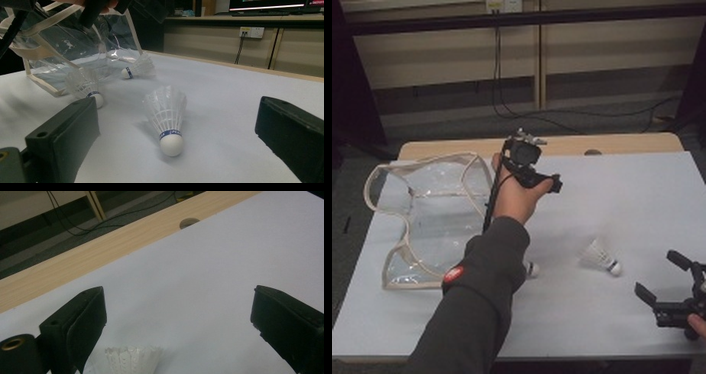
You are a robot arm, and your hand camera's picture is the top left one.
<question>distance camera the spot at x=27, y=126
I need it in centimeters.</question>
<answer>It's roughly 24 cm from the lens.</answer>
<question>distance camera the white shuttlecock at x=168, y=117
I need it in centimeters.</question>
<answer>It's roughly 19 cm from the lens.</answer>
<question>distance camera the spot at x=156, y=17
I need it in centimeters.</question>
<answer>It's roughly 27 cm from the lens.</answer>
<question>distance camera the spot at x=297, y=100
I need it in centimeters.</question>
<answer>It's roughly 28 cm from the lens.</answer>
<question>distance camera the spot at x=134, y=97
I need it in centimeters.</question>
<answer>It's roughly 31 cm from the lens.</answer>
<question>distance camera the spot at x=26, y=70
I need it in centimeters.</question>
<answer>It's roughly 43 cm from the lens.</answer>
